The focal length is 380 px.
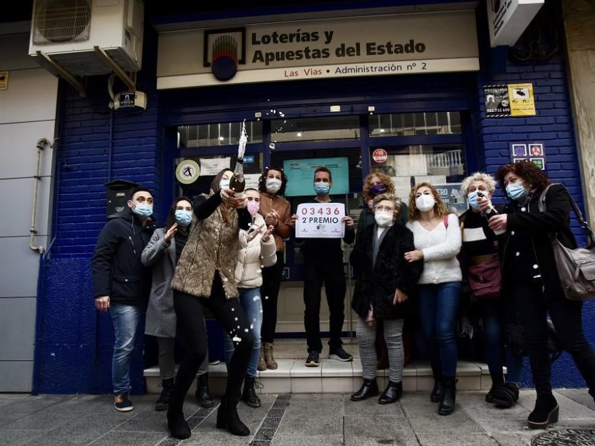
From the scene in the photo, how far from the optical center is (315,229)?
398 centimetres

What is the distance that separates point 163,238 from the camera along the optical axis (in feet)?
11.2

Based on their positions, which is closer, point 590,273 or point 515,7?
point 590,273

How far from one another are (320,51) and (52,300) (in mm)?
4392

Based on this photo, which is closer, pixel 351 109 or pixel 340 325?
pixel 340 325

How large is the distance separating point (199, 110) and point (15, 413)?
3.85 meters

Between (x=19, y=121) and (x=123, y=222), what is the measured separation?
2504 mm

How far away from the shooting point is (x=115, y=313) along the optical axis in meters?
3.71

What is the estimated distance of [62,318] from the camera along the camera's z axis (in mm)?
4468

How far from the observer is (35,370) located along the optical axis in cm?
444

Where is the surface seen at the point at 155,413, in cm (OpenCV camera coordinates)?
(-128, 172, 349)

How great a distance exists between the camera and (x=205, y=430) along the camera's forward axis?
2944 mm

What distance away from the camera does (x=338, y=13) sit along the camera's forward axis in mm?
4811

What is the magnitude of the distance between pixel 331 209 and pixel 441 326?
154cm

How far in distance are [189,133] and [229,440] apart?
388 centimetres

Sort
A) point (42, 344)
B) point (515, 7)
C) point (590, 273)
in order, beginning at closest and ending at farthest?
point (590, 273)
point (515, 7)
point (42, 344)

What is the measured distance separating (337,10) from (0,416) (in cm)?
564

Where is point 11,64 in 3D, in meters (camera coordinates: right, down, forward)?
(-3.73, -2.08, 5.11)

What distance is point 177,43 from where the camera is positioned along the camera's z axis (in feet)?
16.6

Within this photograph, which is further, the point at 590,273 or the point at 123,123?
the point at 123,123

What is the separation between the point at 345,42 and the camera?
4.86m

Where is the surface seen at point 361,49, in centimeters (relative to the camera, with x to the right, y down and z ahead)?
(80, -218, 482)

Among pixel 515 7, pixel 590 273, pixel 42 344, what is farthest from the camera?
pixel 42 344
